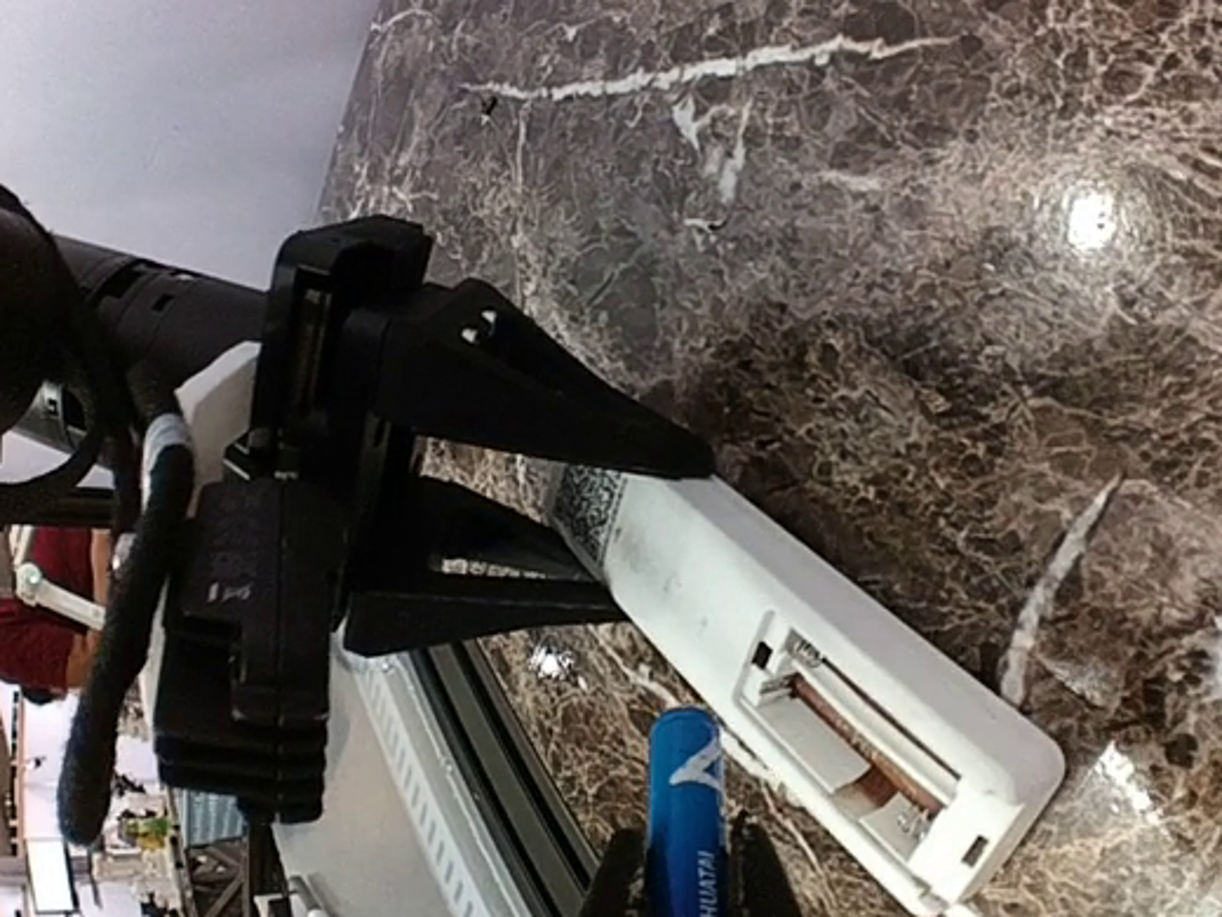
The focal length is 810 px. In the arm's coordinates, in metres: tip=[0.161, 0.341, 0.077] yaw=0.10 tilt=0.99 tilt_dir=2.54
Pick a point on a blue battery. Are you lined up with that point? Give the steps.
Blue battery: at (689, 812)
Spot straight below the gripper: (919, 776)
Error right in the picture ≈ 0.001 m
Error up in the picture ≈ 0.007 m, after correcting for the viewing angle (in raw pixels, the point is below the landing spot)
Picture right, in the arm's axes = (cos(yaw), sin(yaw)) = (cos(0.10), sin(0.10)) = (0.995, 0.100)
Picture up, in the arm's axes = (-sin(yaw), cos(yaw)) = (-0.100, 0.995)
Move = error right × picture right + error up × picture up = 0.001 × (0.995, 0.100) + 0.007 × (-0.100, 0.995) = (0.000, 0.007) m
Target = tip + move = (0.161, 0.341) + (0.000, 0.007) = (0.161, 0.348) m
Distance to move = √(0.000² + 0.007²) = 0.007 m
Lined up (within 0.02 m)? 0.007 < 0.02, so yes
